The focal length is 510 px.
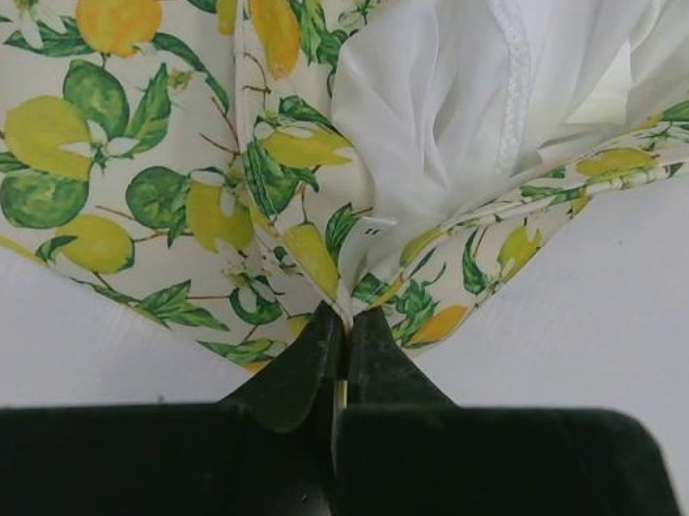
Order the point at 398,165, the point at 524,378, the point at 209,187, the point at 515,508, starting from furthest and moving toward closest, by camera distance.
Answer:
the point at 524,378 → the point at 209,187 → the point at 398,165 → the point at 515,508

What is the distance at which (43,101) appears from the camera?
15.0cm

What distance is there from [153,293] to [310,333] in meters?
0.083

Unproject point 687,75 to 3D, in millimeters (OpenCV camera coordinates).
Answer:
(116, -62, 165)

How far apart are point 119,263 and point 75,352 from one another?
36 mm

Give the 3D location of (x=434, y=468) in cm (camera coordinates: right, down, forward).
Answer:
(0.6, 1.3, 3.1)

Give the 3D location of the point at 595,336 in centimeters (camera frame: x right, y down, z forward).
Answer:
(10.8, 3.4, 21.3)

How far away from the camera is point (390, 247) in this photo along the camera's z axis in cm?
14.7

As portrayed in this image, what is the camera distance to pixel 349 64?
0.145 m

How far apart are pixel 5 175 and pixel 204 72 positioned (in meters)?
0.066

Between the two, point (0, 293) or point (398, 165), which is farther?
point (0, 293)

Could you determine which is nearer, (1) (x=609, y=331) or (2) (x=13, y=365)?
(2) (x=13, y=365)

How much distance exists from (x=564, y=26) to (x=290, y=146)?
84 mm

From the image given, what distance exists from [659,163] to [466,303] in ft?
0.220

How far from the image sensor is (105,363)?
18.0 cm

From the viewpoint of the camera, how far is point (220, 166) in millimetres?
164

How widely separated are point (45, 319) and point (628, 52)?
0.204 metres

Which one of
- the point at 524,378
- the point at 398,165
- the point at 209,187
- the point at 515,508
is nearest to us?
the point at 515,508

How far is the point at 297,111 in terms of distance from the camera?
6.01 inches

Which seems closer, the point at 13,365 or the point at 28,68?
the point at 28,68

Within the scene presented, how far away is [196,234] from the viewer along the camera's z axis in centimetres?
17.0

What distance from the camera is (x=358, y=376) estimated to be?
88 millimetres

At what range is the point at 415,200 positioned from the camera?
0.143m
